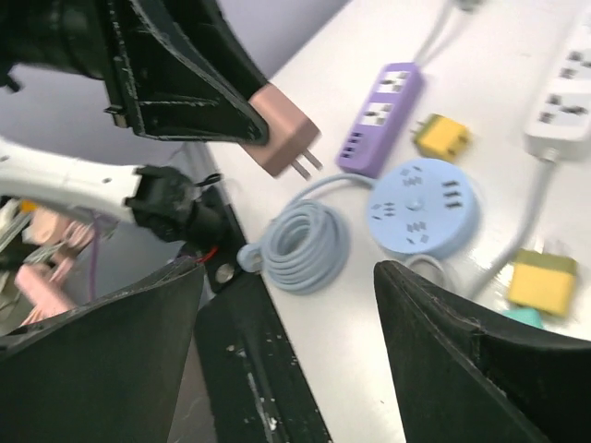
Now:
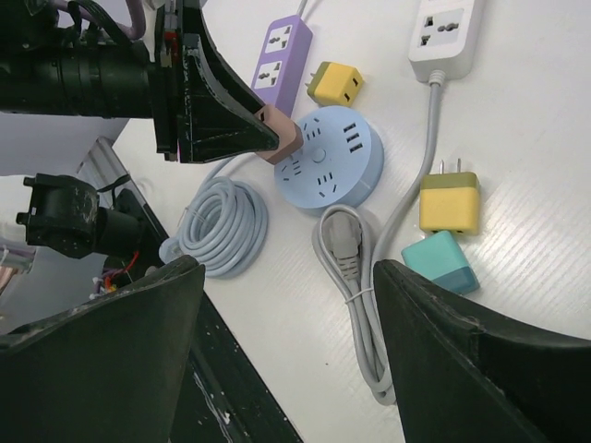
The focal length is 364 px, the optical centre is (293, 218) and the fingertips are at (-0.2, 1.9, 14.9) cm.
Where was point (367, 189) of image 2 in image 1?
[456, 247]
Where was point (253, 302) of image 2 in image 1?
[320, 322]
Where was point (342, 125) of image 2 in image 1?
[441, 180]
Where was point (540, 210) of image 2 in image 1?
out of view
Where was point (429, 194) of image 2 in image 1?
[523, 269]
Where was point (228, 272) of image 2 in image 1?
[303, 289]
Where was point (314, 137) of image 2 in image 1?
[413, 185]
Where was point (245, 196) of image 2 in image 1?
[331, 223]
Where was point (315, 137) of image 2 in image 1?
[414, 185]
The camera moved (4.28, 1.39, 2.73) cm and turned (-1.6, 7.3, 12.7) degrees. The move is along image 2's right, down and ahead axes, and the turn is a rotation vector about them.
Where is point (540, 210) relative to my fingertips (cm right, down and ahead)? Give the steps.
Match in image 1: out of view, so can't triangulate
Estimated depth: about 25.8 cm
Right of the camera: about 17.8 cm
Down from the camera: about -0.6 cm
Offset = (right, down, depth) - fingertips = (17.8, -0.6, 25.8) - (-0.2, 1.9, 14.9) = (18.0, -2.5, 10.9) cm
Between the fingers? no
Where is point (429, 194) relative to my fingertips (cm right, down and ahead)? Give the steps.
Match in image 1: (523, 269)
Lens distortion: small
Corrected for the turn = (523, 269) rotated by (1.6, -7.3, -12.7) degrees = (467, 212)
Shift in x = 467 - 429 = 38 px
Pixels from centre = 467 - 293 = 174 px
Depth = (focal length * move right - pixels from centre * move ahead) / shift = (364 * 4.28 - 174 * 2.73) / 38 = (1557.92 - 475.02) / 38 = 1082.9 / 38 = 28.5 cm
Right of the camera = (x - centre x) * depth / focal length = (429 - 293) * 28.5 / 364 = 10.6 cm
Down from the camera = (y - centre y) * depth / focal length = (194 - 218) * 28.5 / 364 = -1.9 cm
Offset = (right, down, depth) - fingertips = (10.6, -1.9, 28.5) - (-0.2, 1.9, 14.9) = (10.8, -3.8, 13.6) cm
Between the fingers? no
